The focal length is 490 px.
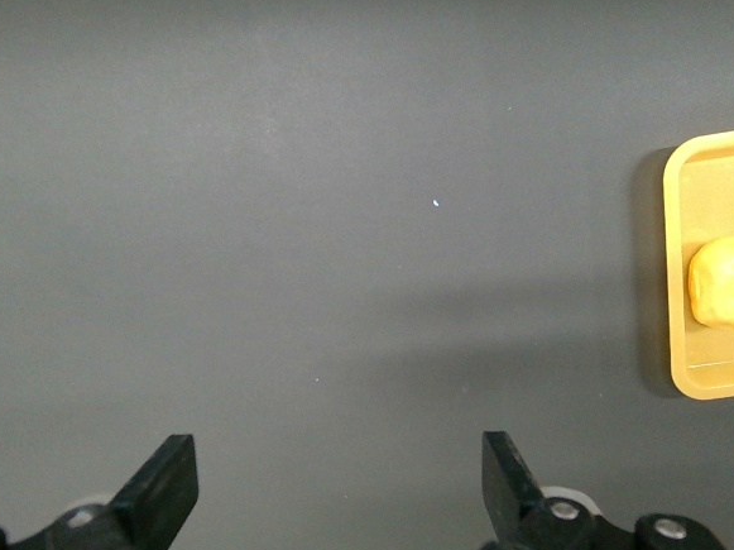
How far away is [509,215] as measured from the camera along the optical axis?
493mm

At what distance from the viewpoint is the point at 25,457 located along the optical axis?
55.8 cm

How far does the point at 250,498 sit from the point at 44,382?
0.264 m

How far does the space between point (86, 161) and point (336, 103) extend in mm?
261

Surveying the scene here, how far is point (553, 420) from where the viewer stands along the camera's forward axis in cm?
53.0

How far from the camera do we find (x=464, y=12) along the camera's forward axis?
0.461m

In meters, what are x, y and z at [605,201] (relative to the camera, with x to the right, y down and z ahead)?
(0.239, -0.073, 0.487)

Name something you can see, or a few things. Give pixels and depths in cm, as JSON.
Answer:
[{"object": "potato", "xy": [729, 283], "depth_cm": 44.8}]

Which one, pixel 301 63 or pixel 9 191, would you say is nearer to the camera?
pixel 301 63

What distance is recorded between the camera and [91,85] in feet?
1.585

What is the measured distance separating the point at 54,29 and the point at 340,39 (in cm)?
27.7

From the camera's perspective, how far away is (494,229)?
495mm

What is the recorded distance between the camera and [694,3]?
0.453m

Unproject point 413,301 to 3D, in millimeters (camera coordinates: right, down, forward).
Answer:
(49, 28, 511)

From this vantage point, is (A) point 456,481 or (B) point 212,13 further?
(A) point 456,481

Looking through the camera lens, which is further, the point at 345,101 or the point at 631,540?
the point at 345,101

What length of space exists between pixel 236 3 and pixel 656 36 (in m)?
0.399

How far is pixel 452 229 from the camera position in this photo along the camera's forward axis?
0.497 m
